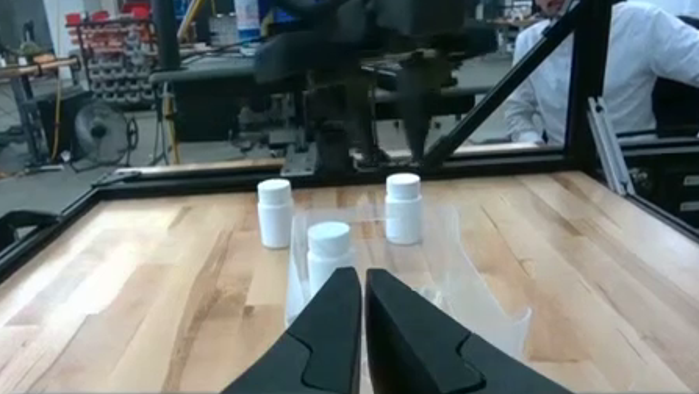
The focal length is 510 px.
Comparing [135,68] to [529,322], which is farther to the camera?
[135,68]

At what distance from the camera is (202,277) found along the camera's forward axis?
1.684 feet

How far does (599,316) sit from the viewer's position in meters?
0.434

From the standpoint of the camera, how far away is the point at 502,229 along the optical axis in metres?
0.597

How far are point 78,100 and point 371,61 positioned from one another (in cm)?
356.2

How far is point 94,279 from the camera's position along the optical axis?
1.697 ft

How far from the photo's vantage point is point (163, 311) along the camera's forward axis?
457 mm

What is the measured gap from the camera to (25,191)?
3085 mm

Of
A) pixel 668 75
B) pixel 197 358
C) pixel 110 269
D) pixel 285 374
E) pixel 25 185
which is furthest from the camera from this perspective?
pixel 25 185

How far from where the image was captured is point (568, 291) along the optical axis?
1.546 ft

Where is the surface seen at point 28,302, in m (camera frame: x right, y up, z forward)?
(-0.318, -0.105, 0.477)

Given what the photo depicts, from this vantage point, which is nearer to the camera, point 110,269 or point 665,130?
point 110,269

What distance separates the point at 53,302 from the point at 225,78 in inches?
26.55

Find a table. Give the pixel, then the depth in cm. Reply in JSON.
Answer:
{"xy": [233, 315], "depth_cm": 44.8}

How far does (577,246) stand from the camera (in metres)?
0.551

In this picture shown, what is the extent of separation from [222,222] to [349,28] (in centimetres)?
36.4

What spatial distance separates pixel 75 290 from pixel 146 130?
3536 mm

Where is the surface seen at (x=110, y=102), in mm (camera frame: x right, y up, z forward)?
(-1757, 693, 3596)
